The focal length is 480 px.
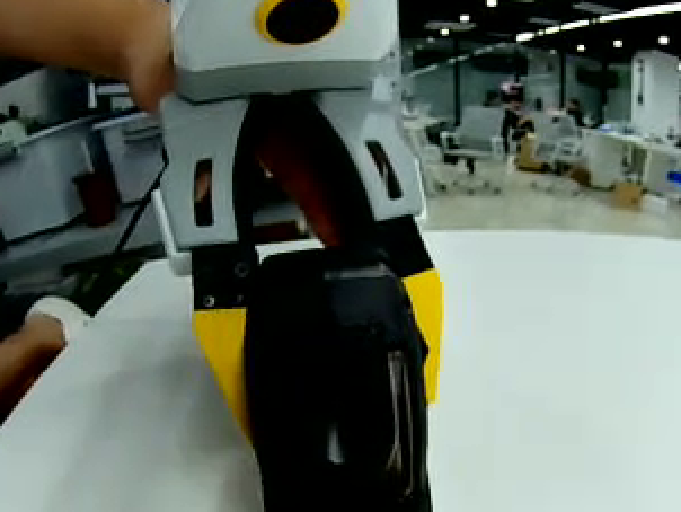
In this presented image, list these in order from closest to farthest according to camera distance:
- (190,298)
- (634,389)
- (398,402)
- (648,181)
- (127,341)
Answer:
(398,402) < (634,389) < (127,341) < (190,298) < (648,181)

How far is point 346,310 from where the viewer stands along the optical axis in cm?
12.5

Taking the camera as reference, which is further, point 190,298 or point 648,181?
point 648,181

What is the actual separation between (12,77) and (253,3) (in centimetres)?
180.6

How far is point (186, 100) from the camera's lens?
0.17 meters

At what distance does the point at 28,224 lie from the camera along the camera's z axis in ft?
3.88

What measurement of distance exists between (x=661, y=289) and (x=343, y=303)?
1.104ft

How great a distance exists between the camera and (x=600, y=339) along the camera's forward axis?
0.26m

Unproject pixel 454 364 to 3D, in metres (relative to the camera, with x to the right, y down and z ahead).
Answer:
(0.062, 0.058, 0.250)

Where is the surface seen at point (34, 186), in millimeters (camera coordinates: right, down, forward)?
(-841, -241, 1131)

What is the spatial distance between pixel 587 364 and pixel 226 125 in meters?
0.22

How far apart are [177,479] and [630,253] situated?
0.45m

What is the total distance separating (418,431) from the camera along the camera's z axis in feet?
0.38

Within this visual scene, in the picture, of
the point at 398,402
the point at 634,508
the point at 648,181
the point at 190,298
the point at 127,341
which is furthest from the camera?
the point at 648,181

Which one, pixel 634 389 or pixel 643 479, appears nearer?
pixel 643 479

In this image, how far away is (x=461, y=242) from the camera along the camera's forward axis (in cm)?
46.0

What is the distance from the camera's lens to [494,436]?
7.46 inches

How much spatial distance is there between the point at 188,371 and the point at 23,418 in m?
0.11

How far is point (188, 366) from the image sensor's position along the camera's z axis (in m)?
0.27

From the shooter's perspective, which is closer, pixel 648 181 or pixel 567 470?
pixel 567 470

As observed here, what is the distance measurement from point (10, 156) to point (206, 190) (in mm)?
1279

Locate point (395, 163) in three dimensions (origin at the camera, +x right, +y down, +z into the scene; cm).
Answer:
(2.1, -3.7, 18.5)

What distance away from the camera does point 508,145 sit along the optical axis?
4.99 meters
